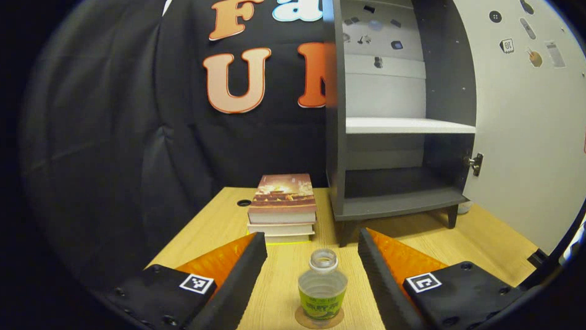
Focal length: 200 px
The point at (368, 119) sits 20.2 in from the camera.
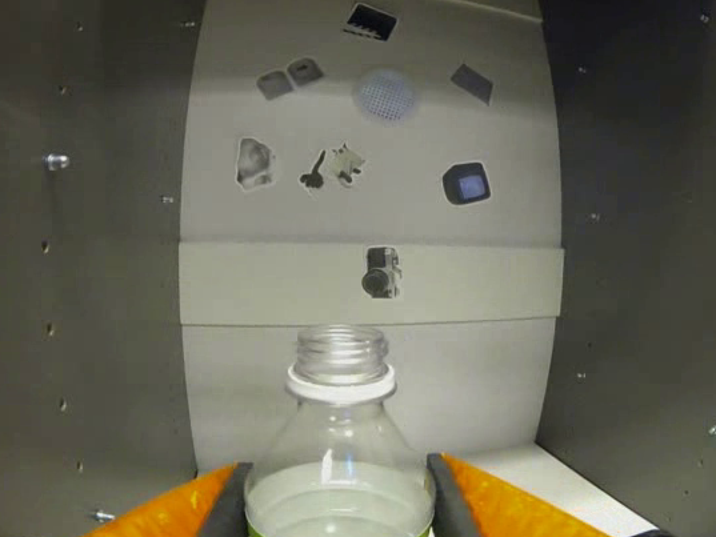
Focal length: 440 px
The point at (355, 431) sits 4.4 in from the camera.
